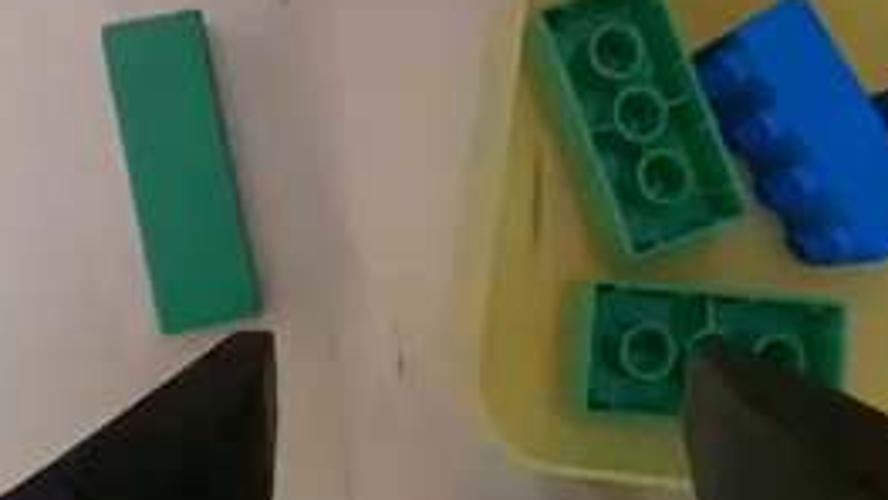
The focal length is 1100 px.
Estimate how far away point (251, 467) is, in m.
0.087
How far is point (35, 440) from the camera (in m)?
0.261
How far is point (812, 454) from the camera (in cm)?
7.9
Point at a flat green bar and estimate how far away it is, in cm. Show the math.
Pixel: (180, 167)
Opposite edges: (130, 182), (229, 162)
Apparent size = sqrt((229 - 130)^2 + (182 - 162)^2) = 101 px
True size ≈ 2.3 cm
Depth = focal length * true size / apparent size = 1100 * 2.3 / 101 = 25.0 cm
